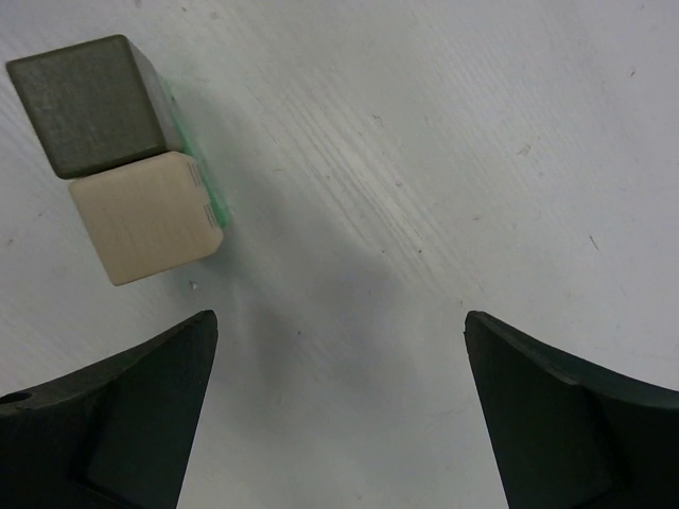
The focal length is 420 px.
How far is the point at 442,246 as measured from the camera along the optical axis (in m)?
0.19

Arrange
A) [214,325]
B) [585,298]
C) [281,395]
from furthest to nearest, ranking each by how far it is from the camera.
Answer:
1. [585,298]
2. [281,395]
3. [214,325]

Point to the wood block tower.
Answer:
[118,159]

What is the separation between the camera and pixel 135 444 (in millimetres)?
90

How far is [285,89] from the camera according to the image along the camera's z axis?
16.6cm

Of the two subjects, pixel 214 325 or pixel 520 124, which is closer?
pixel 214 325

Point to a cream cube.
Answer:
(146, 217)

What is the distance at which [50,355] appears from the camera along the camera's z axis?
16.7 centimetres

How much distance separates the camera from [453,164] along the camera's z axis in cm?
18.5

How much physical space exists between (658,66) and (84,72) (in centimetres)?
23.6

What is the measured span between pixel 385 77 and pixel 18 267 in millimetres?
163

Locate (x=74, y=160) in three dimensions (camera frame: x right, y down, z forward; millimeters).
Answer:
(-69, -25, 104)

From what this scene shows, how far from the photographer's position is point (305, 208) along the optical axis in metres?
0.18

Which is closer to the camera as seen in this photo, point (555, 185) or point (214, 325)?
point (214, 325)

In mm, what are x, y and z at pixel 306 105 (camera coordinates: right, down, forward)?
(-17, -63, 168)

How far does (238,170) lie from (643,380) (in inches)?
9.51

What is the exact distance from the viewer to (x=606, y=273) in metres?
0.21

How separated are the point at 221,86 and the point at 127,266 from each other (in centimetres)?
8.6

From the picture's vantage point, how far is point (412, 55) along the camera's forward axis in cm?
17.3

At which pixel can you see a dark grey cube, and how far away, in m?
(90, 106), 0.103 m
